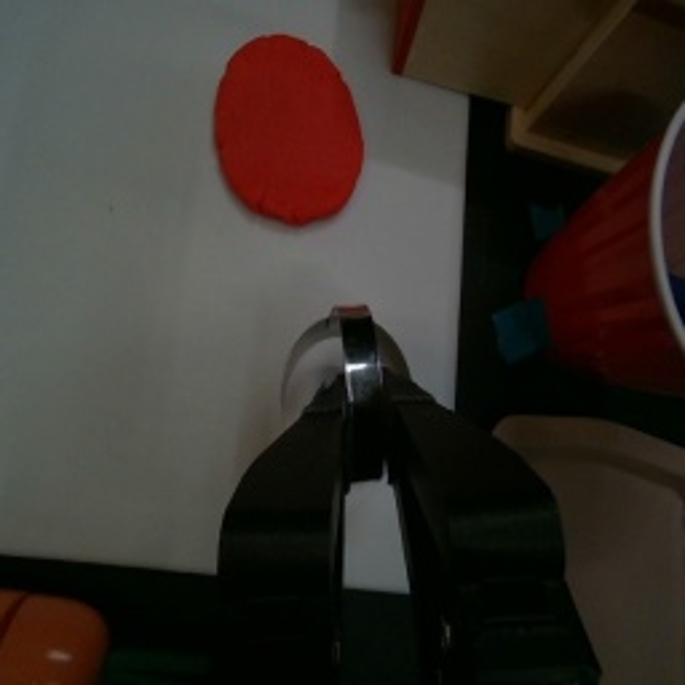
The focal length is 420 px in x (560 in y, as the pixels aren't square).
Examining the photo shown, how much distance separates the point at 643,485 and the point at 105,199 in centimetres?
31.9

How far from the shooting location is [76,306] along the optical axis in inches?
8.05

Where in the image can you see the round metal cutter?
(349, 341)

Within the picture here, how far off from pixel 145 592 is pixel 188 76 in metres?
0.200

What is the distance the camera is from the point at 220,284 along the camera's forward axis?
216 mm

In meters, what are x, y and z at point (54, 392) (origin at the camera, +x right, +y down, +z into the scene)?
(-0.136, 0.017, 0.199)

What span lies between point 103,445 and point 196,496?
48 mm

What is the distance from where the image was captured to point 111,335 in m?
0.205

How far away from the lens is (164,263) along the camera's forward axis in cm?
21.3

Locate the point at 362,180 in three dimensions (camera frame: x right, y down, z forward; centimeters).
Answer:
(1.3, -6.8, 23.3)

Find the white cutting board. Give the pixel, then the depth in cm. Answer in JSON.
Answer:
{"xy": [161, 351], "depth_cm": 20.8}

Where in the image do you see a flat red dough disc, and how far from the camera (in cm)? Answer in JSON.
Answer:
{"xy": [290, 132], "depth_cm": 22.0}

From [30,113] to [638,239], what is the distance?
0.279 metres

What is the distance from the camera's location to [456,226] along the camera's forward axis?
0.239m

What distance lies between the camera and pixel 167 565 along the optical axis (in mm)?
198

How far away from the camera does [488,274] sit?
0.237 m

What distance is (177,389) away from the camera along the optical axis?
20.7cm
